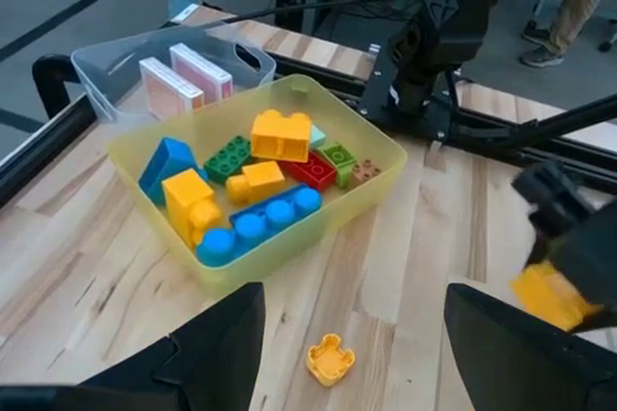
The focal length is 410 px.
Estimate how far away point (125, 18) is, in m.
2.248
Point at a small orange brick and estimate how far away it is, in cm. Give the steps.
Pixel: (328, 359)
Opposite edges: (311, 375), (343, 348)
Size in the image = √((343 − 311)² + (375 − 348)²) = 42 px
Actual size ≈ 3.5 cm
Distance from the camera = focal length × actual size / size in the image = 410 × 3.5 / 42 = 34.2 cm
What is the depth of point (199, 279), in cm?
36.4
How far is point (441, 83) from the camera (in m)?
0.585
